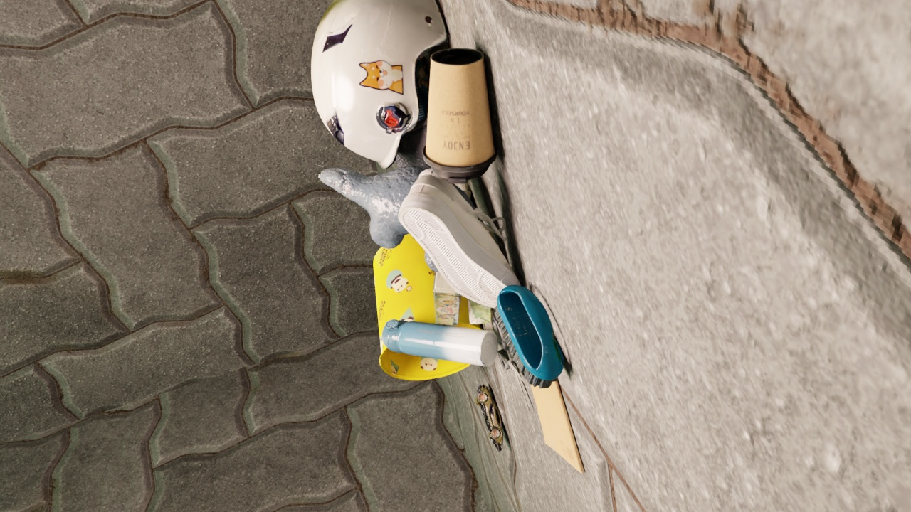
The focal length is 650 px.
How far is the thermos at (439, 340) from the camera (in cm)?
118.2
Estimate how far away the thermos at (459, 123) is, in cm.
77.8
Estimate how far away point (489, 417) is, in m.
1.514
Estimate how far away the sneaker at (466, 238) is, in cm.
87.6
